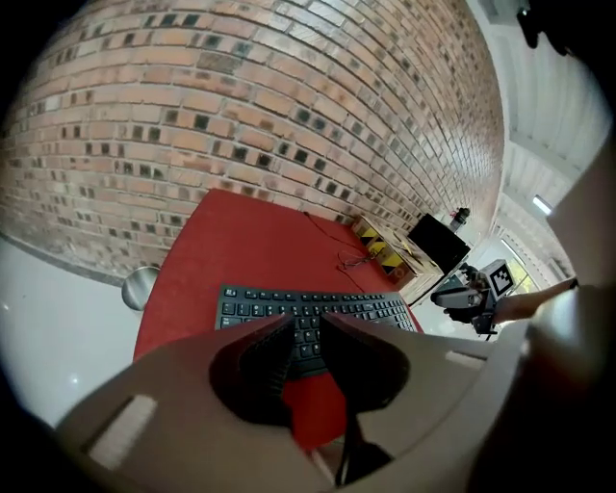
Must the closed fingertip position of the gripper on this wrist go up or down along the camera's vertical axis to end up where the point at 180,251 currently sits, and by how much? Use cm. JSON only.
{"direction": "up", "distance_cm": 3.8}

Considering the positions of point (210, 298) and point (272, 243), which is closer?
point (210, 298)

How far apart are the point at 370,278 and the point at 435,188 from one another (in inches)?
35.13

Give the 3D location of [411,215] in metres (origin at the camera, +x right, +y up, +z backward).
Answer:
(0.718, 0.192, -0.859)

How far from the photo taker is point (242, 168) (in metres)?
0.426

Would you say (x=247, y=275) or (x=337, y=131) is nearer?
(x=247, y=275)

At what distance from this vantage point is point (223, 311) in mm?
163

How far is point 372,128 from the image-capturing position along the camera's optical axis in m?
0.437

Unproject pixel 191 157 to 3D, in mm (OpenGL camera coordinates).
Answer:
(-357, 267, -343)

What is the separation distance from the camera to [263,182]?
0.479 metres

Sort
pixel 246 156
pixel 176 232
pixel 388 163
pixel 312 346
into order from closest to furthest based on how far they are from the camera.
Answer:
pixel 312 346 → pixel 246 156 → pixel 176 232 → pixel 388 163

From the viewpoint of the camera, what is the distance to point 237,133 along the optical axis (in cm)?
34.8

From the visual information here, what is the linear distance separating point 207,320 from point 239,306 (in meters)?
0.050

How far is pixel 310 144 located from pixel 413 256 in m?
0.709

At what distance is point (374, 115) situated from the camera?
401 millimetres

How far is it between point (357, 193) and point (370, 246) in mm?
246

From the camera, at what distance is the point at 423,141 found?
0.508m

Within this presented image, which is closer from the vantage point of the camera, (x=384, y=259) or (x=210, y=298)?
(x=210, y=298)

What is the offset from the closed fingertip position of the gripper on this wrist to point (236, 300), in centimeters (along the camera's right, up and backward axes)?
(-10.4, -2.6, -7.2)

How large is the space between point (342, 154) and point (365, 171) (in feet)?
0.467

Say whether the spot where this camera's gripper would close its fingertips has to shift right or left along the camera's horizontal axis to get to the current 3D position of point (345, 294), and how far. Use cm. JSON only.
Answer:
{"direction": "right", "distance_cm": 7.1}

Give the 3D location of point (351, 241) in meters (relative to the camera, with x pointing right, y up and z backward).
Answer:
(0.187, 0.008, -0.581)

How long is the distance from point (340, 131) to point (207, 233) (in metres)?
0.515

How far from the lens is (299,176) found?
504 mm

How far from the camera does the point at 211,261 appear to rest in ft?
0.770

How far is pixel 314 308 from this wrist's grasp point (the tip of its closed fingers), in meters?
0.129

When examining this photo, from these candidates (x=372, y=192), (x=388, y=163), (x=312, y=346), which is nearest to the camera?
(x=312, y=346)
